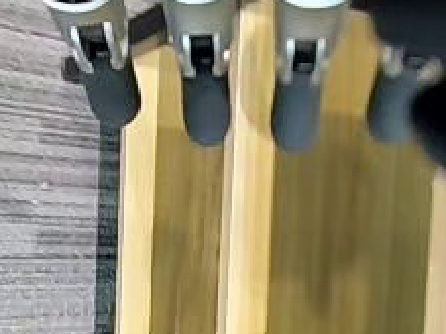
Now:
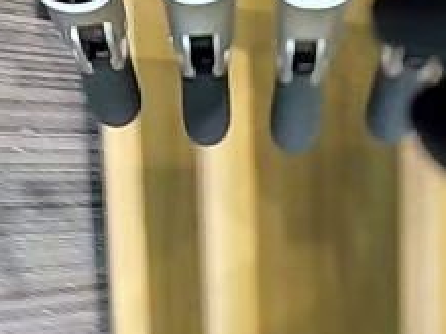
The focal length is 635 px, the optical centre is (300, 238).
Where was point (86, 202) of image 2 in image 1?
[93, 254]
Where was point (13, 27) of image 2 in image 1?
[40, 87]
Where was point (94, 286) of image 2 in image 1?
out of view
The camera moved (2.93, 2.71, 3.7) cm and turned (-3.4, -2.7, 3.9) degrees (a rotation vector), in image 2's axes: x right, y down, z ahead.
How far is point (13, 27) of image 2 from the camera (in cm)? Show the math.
In image 1: (40, 87)
Lens distortion: small
Without the rotation = (40, 87) rotated by (3.4, 2.7, -3.9) degrees = (60, 67)
Disparity in x = 60 - 13 = 47 px
Pixels from centre = 60 - 300 = -240 px
Depth = (focal length * move right - pixels from centre * move ahead) / disparity = (635 * 2.93 - (-240) * 3.7) / 47 = (1860.55 - (-888)) / 47 = 2748.55 / 47 = 58.5 cm
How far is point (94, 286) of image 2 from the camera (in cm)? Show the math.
In image 1: out of view, so can't triangulate
Depth ~ 65.9 cm
